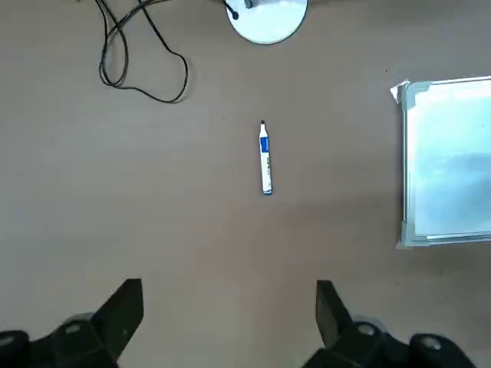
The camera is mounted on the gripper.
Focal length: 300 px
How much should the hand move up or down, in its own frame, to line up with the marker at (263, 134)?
3.9 in up
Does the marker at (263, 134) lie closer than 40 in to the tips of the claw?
yes
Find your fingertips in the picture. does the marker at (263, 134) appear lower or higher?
higher
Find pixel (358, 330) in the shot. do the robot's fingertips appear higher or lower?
higher
